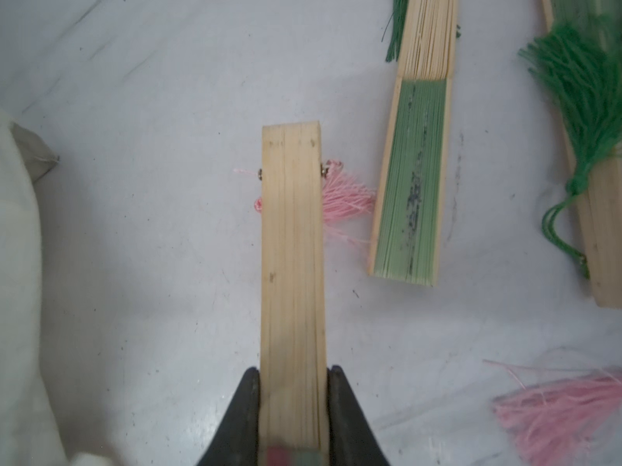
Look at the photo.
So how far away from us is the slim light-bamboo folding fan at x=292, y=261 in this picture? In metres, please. 0.087
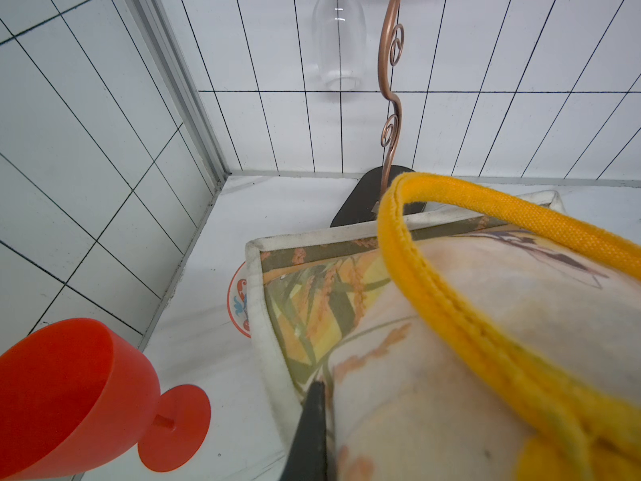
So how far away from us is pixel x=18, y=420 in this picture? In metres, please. 0.185
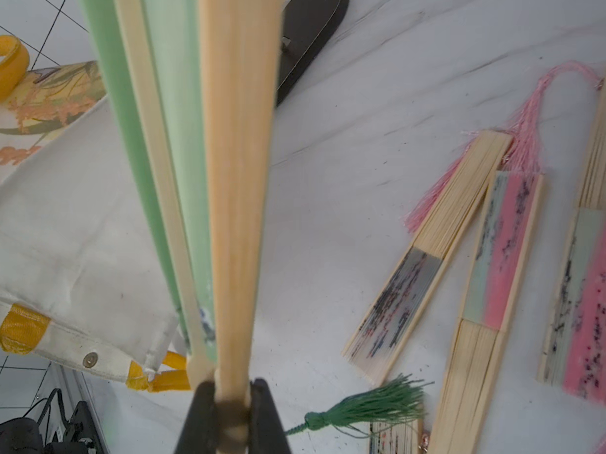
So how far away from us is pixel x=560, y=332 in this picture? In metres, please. 0.237
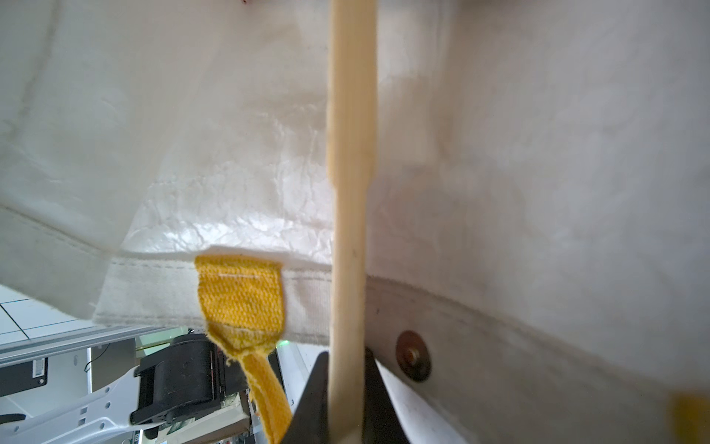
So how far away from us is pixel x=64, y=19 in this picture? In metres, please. 0.112
